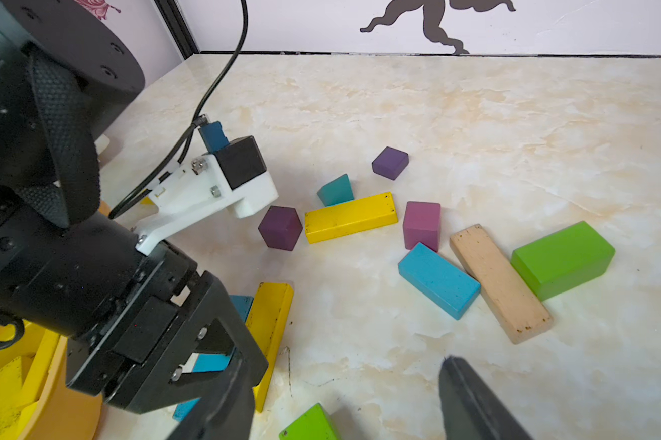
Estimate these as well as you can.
Is it false that the green block at pixel (566,258) sits left of the photo's centre? yes
Moving the green block at pixel (566,258) away from the photo's centre by pulling: which side is the puller on, left or right? right
